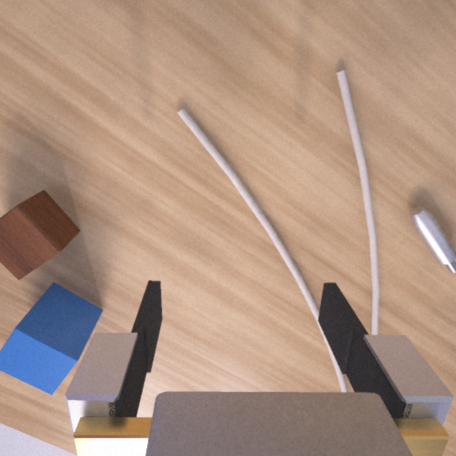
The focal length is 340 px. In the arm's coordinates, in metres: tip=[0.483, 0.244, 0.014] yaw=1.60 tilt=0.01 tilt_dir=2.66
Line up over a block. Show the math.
Block: at (49, 339)
Going straight down, the gripper lands at: (233, 247)
Offset right in the image: about -0.095 m
Offset up in the image: about -0.033 m
Image right, in the arm's axes = (cos(yaw), sin(yaw)) = (cos(1.60), sin(1.60)) = (-0.029, 1.000)
Image up, in the arm's axes = (-sin(yaw), cos(yaw)) = (-1.000, -0.029)
Move = offset right * image right + offset up * image up = -0.095 * (-0.029, 1.000) + (-0.033) * (-1.000, -0.029) = (0.036, -0.094) m
Goal = tip + move = (0.483, 0.244) + (0.036, -0.094) = (0.519, 0.150) m
Distance to move = sqrt(0.036^2 + (-0.094)^2) = 0.101 m
Lined up before moving (within 0.02 m)? 0.101 >= 0.02, so no
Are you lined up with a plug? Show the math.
Plug: at (434, 238)
Going straight down, the gripper lands at: (233, 247)
Offset right in the image: about 0.110 m
Offset up in the image: about 0.011 m
Image right, in the arm's axes = (cos(yaw), sin(yaw)) = (cos(1.60), sin(1.60)) = (-0.029, 1.000)
Image up, in the arm's axes = (-sin(yaw), cos(yaw)) = (-1.000, -0.029)
Move = offset right * image right + offset up * image up = 0.110 * (-0.029, 1.000) + 0.011 * (-1.000, -0.029) = (-0.014, 0.110) m
Goal = tip + move = (0.483, 0.244) + (-0.014, 0.110) = (0.469, 0.354) m
Distance to move = sqrt((-0.014)^2 + 0.110^2) = 0.111 m
Lined up (within 0.02 m)? 0.111 >= 0.02, so no
